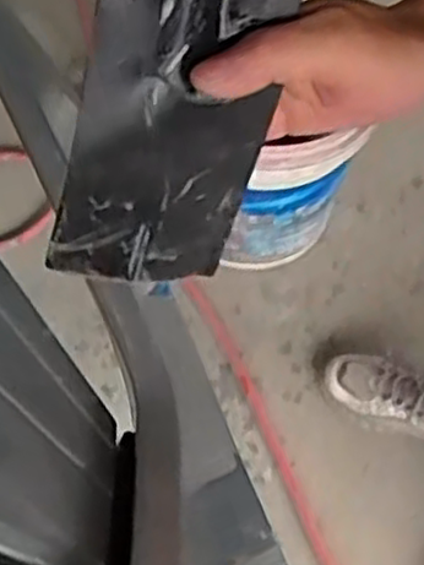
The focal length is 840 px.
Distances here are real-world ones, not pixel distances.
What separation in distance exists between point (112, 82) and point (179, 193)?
2.16 inches

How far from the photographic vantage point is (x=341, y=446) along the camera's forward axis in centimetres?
117.6

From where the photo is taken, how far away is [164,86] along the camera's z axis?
0.309 metres

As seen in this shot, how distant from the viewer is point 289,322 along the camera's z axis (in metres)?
1.249

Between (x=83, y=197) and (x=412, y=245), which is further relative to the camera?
(x=412, y=245)

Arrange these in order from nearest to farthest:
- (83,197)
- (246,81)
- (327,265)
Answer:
(246,81), (83,197), (327,265)

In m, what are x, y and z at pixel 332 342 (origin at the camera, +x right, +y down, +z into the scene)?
(0.175, 0.085, 1.252)

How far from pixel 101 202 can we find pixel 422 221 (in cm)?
104.2

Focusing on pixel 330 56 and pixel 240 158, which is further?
pixel 240 158

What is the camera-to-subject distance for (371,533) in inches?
44.80

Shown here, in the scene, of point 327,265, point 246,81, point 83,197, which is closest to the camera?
point 246,81

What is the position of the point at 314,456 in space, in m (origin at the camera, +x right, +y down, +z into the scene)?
(0.137, 0.231, 1.174)

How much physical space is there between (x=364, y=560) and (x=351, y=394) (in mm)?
207

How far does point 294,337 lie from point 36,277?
389 millimetres

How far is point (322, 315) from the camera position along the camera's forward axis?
1260 mm

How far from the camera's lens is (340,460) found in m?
1.170

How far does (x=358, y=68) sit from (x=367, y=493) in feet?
3.054

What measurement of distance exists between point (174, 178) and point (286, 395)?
90.0 cm

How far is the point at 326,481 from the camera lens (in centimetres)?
116.4

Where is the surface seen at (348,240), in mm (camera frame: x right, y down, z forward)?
(207, -66, 1291)

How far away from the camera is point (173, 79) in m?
0.308

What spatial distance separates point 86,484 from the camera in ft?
1.086

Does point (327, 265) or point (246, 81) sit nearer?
point (246, 81)
